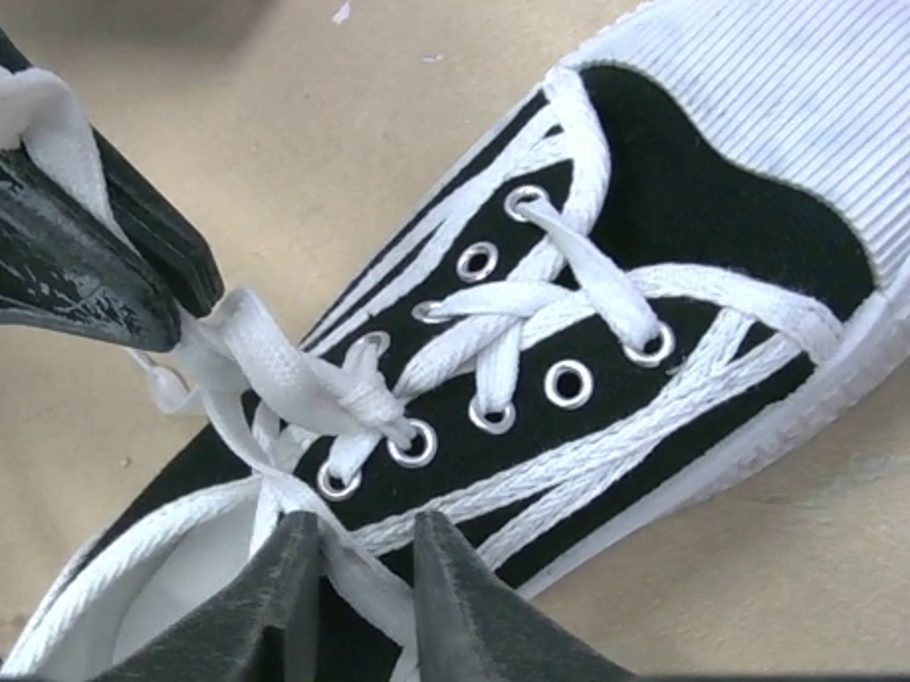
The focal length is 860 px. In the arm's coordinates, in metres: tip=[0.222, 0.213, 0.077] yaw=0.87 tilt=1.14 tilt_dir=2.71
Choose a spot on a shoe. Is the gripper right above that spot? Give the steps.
Shoe: at (718, 225)
Where the gripper would land: (386, 528)
Error right in the picture: about 0.058 m
Error up in the picture: about 0.053 m
Picture right, in the arm's axes = (cos(yaw), sin(yaw)) = (cos(0.87), sin(0.87)) = (0.645, 0.764)
Picture up, in the arm's axes = (-sin(yaw), cos(yaw)) = (-0.764, 0.645)
Move = error right * picture right + error up * picture up = 0.058 * (0.645, 0.764) + 0.053 * (-0.764, 0.645) = (-0.003, 0.078) m
Goal = tip + move = (0.222, 0.213) + (-0.003, 0.078) = (0.219, 0.291) m
Length of the move = sqrt((-0.003)^2 + 0.078^2) = 0.078 m
Lined up (within 0.02 m)? 0.078 >= 0.02, so no
